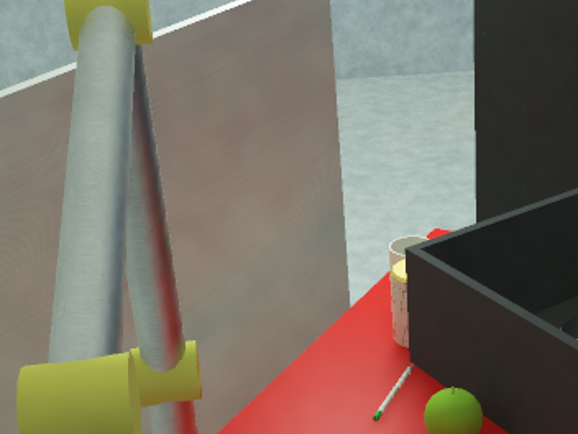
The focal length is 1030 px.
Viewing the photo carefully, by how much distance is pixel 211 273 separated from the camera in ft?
5.086

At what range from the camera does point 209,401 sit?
160.1 cm

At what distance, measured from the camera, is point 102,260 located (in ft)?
2.327

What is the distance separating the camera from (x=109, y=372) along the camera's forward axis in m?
0.644

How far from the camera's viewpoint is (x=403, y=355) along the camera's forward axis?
1.407 meters

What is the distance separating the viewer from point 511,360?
1.182 metres

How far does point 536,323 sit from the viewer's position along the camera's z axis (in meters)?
1.127
